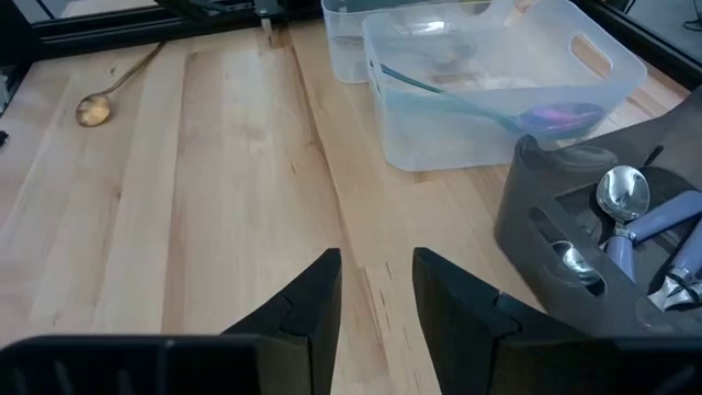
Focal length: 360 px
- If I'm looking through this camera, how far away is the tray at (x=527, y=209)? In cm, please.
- Around 21.8 cm.
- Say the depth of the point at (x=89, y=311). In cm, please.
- 24.5 cm.
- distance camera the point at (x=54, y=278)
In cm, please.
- Estimated at 26.1 cm.
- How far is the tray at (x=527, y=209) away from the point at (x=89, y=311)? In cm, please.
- roughly 30.0 cm
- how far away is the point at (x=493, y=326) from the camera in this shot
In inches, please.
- That's 2.4 in.
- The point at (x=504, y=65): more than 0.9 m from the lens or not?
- No
